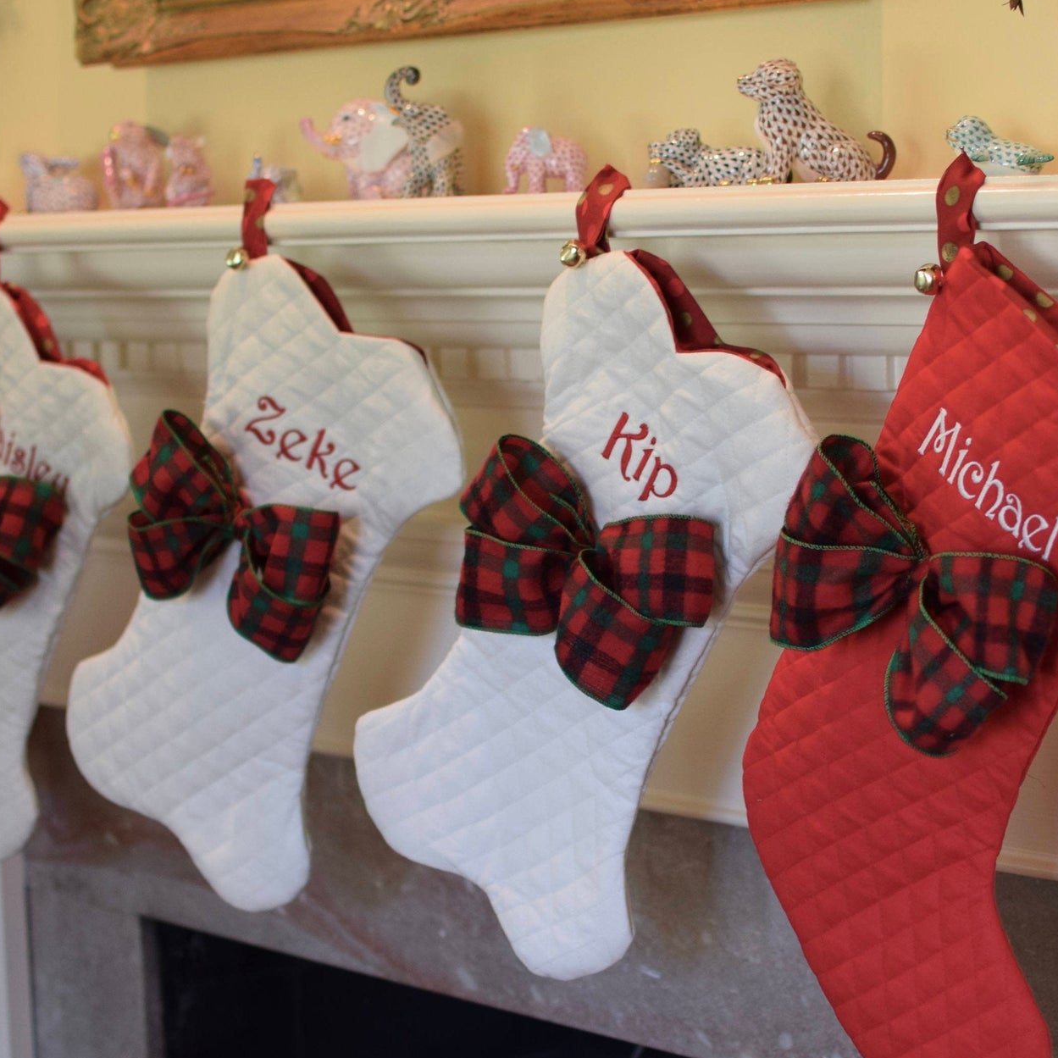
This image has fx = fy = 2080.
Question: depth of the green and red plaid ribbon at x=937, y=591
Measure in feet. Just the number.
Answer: 3.9

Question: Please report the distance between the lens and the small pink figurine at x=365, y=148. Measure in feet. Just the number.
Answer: 4.7

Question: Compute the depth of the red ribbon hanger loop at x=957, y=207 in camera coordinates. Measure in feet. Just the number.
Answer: 3.8

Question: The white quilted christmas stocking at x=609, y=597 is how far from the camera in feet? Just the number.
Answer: 4.1

